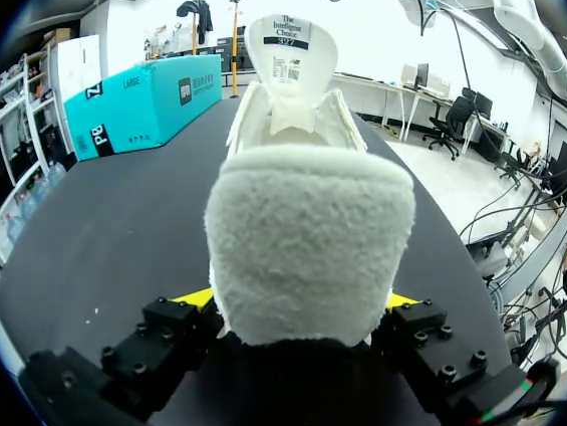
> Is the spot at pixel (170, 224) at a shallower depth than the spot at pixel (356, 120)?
yes
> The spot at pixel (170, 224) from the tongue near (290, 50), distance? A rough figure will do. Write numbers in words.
eighteen centimetres
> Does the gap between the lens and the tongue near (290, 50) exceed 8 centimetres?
yes
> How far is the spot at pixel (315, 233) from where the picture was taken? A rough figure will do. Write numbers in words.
five centimetres
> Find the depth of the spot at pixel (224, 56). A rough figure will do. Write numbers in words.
two hundred three centimetres
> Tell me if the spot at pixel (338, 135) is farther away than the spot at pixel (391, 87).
no
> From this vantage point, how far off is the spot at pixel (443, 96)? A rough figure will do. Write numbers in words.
two hundred forty-three centimetres
